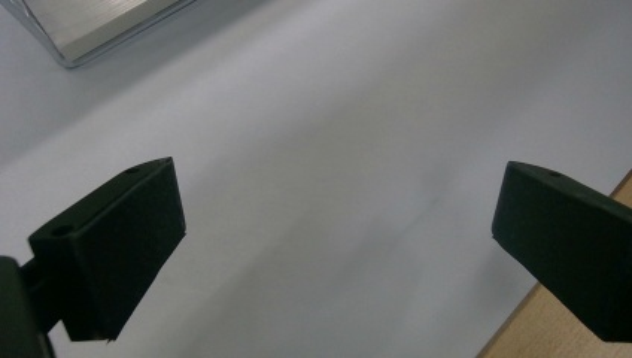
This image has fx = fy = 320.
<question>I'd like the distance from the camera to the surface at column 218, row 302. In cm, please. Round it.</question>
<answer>Estimated at 12 centimetres.</answer>
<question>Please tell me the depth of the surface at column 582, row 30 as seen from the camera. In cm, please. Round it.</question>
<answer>About 18 centimetres from the camera.</answer>
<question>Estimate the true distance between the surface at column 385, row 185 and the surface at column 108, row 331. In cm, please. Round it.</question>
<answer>approx 11 centimetres</answer>
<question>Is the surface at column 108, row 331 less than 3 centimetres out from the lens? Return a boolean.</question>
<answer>False</answer>
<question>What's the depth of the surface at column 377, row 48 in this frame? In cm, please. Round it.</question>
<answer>The surface at column 377, row 48 sits about 18 centimetres away.</answer>
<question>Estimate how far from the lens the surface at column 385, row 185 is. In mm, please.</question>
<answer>I'd say 141 millimetres.</answer>
